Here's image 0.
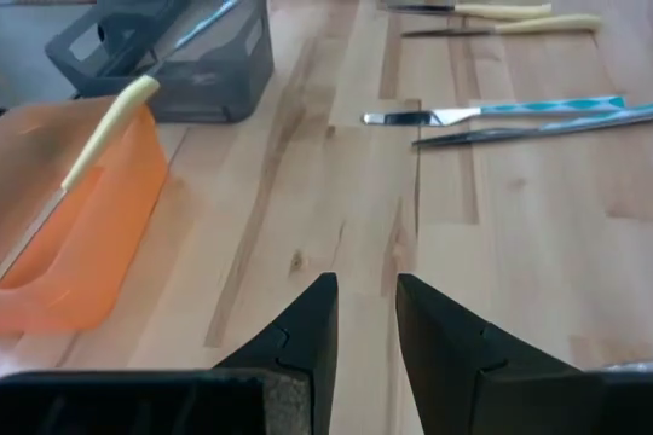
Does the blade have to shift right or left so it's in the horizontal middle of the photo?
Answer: left
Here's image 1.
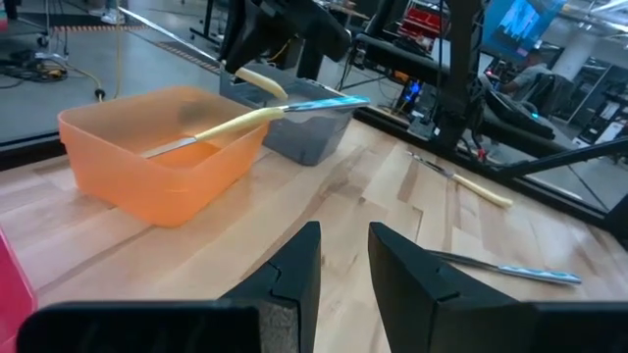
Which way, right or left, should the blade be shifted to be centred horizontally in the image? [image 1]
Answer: right
